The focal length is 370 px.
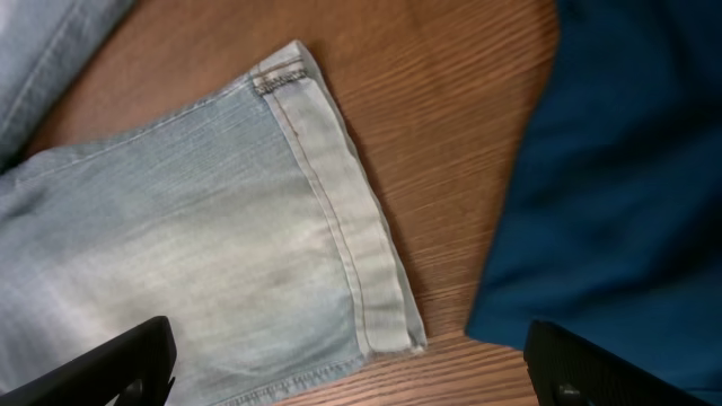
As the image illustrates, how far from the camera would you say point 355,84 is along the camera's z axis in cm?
20.9

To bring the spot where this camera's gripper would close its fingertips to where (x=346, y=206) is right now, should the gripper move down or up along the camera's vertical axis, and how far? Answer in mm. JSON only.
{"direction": "up", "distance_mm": 32}

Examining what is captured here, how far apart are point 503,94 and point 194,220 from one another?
0.214 metres

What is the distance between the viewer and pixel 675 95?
161mm

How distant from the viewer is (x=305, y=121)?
0.725 ft

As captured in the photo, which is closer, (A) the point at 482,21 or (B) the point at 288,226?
(A) the point at 482,21

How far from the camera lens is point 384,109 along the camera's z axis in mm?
206

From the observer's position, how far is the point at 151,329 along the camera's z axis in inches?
3.32

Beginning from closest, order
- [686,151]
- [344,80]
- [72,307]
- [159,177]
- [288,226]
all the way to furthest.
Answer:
[686,151]
[344,80]
[288,226]
[159,177]
[72,307]

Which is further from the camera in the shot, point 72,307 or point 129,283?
point 72,307

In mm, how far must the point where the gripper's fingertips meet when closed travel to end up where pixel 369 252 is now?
127

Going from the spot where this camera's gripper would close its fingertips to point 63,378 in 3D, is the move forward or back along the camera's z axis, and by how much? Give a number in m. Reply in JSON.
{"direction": "back", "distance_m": 0.033}

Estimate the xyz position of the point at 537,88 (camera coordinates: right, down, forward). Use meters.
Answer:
(0.090, -0.057, 0.182)

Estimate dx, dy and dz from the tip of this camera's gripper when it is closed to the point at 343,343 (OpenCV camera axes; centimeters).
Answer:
(-0.9, 5.7, 14.3)

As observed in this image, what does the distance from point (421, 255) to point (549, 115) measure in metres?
0.100

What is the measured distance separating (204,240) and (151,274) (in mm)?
61

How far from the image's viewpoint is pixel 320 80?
214 mm

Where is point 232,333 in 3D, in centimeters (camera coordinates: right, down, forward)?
(-9.0, 9.5, 26.4)

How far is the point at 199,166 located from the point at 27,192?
0.179m

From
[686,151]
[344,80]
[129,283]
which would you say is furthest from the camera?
[129,283]

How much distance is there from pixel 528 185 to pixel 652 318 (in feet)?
0.274

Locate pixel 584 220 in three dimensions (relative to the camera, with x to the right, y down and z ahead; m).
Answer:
(0.110, 0.009, 0.176)

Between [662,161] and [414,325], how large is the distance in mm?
151

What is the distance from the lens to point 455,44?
190 millimetres

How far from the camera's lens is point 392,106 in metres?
0.205

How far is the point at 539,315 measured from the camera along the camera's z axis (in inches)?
7.54

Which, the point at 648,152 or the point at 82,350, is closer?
the point at 648,152
